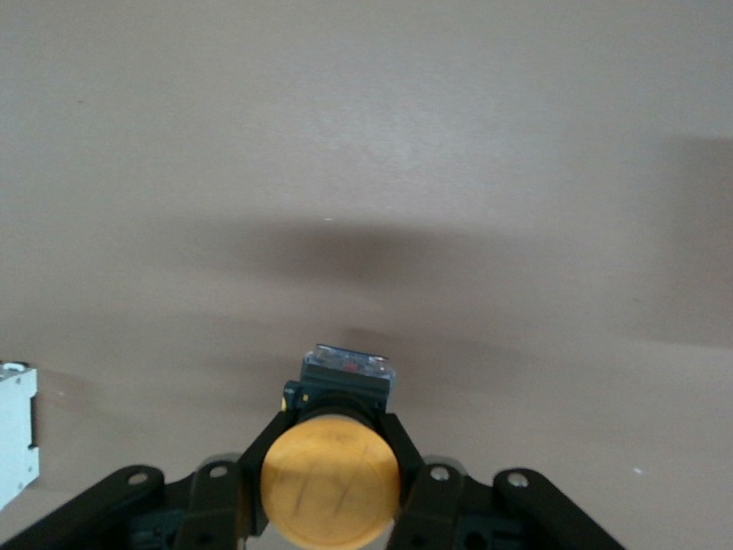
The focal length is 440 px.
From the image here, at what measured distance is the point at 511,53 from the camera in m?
0.223

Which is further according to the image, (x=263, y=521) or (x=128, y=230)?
(x=128, y=230)

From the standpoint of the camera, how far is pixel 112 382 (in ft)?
0.851

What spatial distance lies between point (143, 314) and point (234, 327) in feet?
0.172

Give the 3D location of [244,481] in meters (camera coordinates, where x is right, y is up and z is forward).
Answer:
(-0.032, -0.053, 0.113)

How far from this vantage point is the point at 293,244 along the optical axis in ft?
0.797

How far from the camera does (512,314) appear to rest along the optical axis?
248 millimetres

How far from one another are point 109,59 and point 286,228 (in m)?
0.125

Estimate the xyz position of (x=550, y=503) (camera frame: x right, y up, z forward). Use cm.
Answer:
(4.2, -5.2, 10.1)

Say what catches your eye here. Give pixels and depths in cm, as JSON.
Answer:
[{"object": "yellow button", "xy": [330, 481], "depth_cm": 11.7}]

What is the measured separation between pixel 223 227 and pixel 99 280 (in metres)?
0.079

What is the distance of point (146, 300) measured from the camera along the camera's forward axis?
0.250m

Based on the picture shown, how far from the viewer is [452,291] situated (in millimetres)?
246

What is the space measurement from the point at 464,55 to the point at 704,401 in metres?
0.238

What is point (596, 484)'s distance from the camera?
0.874 feet

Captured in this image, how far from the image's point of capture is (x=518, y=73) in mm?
225

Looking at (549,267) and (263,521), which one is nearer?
(263,521)

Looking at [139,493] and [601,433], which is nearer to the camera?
[139,493]
